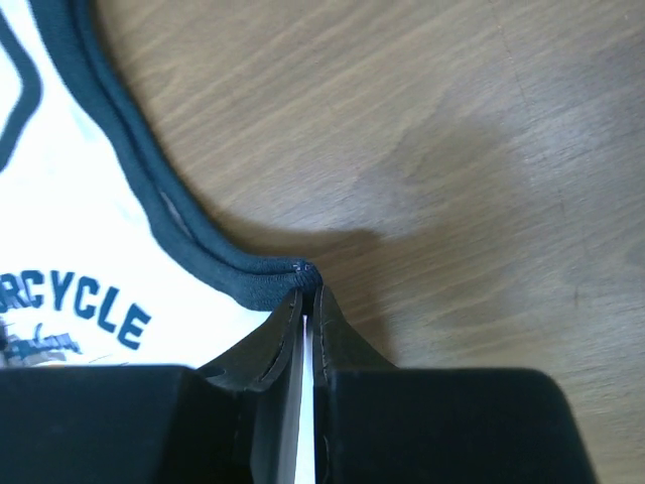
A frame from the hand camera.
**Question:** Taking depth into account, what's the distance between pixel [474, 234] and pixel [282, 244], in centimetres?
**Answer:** 8.9 centimetres

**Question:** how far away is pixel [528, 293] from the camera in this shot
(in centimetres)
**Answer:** 16.3 centimetres

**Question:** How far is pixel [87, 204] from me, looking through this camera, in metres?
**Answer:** 0.234 metres

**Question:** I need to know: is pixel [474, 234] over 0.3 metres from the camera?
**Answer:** No

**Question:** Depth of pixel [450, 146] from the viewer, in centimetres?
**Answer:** 16.4 centimetres

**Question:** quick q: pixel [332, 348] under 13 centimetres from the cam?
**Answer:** Yes

